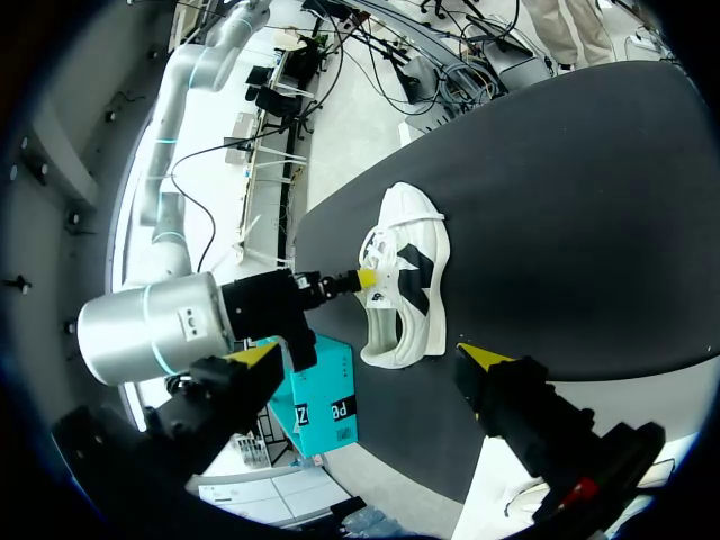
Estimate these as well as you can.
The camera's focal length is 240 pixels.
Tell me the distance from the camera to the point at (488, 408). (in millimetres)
64 millimetres
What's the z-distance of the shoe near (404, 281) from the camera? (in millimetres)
313 millimetres
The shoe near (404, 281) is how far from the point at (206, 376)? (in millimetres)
274 millimetres
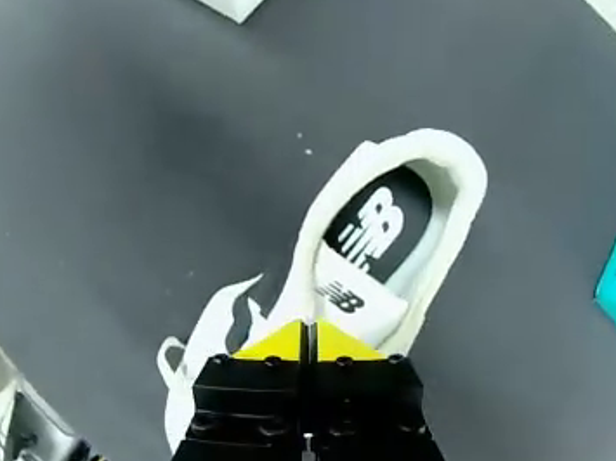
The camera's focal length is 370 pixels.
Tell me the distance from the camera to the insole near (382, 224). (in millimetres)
234 millimetres
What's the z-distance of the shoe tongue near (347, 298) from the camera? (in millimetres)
170 millimetres
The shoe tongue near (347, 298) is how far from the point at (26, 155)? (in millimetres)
320 millimetres
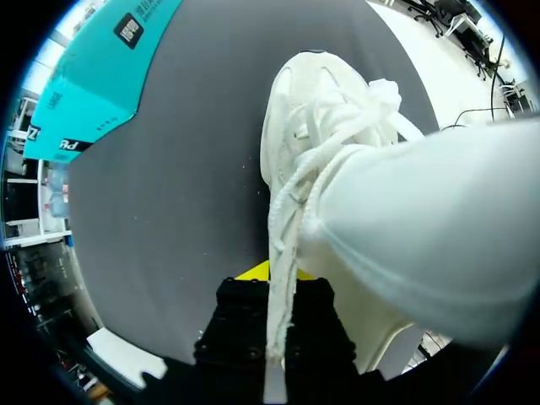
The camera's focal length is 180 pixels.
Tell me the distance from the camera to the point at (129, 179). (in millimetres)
169 millimetres
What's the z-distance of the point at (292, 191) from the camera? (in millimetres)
106 millimetres
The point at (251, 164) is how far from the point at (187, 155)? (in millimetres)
69 millimetres
